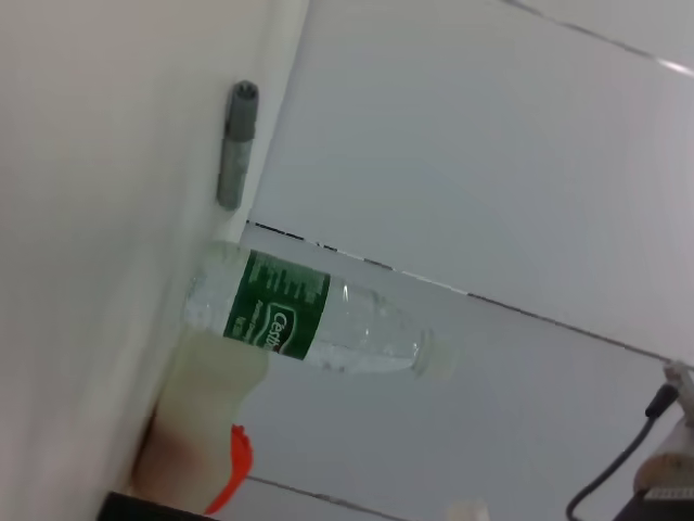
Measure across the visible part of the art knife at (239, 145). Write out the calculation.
Physical size ~ 1.4 cm
Opposite edges: (223, 144), (251, 147)
Apparent size = sqrt((251 - 223)**2 + (147 - 144)**2) = 28 px
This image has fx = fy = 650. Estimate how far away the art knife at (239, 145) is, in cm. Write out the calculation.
Distance from the camera = focal length * physical size / apparent size = 650 * 1.4 / 28 = 32.5 cm
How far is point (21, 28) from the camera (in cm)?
8.7
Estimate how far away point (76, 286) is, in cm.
15.3
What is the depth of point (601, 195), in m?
0.888
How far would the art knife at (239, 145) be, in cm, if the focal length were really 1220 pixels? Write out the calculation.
Distance from the camera = focal length * physical size / apparent size = 1220 * 1.4 / 28 = 61.0 cm
